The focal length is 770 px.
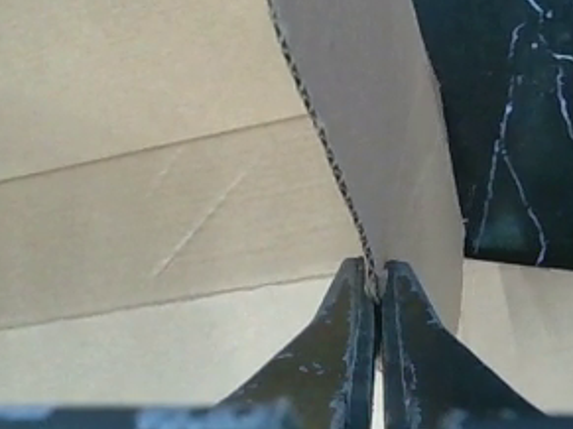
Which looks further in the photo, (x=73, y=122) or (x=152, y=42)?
(x=73, y=122)

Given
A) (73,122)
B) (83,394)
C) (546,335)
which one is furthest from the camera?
(83,394)

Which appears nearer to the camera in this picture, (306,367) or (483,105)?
(306,367)

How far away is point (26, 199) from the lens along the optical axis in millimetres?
326

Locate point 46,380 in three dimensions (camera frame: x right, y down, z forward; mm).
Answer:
(-96, 67, 329)

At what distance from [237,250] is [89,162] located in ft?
0.233

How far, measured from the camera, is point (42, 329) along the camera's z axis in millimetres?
327

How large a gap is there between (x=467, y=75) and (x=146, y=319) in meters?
0.154

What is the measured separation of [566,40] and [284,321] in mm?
143

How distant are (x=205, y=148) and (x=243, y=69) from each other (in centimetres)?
5.8

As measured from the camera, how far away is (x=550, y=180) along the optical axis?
0.836 feet

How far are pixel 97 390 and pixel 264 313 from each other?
0.079 metres

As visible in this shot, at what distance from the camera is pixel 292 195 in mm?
286

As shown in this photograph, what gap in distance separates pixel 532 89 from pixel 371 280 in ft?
0.501

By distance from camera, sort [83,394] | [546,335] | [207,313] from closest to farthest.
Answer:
[546,335] → [207,313] → [83,394]

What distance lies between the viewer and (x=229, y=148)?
0.294 m

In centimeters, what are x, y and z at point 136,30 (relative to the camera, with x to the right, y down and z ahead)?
(-4.1, -5.1, 21.8)

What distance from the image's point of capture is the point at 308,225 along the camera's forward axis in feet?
0.934

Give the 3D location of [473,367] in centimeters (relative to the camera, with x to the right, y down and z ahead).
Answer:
(2.3, 1.8, 9.2)

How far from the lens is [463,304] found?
264 millimetres

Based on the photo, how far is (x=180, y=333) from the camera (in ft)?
1.005

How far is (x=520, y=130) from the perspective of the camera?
25.8cm

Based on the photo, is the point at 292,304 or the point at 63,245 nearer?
the point at 292,304
